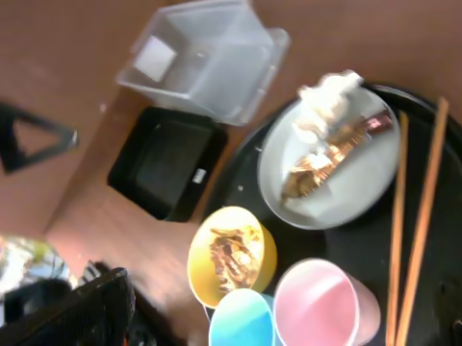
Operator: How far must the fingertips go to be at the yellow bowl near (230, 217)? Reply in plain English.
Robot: 31.8 cm, roughly.
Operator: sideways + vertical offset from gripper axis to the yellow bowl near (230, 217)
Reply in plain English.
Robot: Go 6.4 cm left and 15.1 cm down.
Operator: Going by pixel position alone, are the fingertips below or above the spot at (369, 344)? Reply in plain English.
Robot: The fingertips appear above the spot at (369, 344) in the photo.
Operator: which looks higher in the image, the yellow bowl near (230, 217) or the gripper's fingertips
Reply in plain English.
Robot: The yellow bowl near (230, 217) is higher in the image.
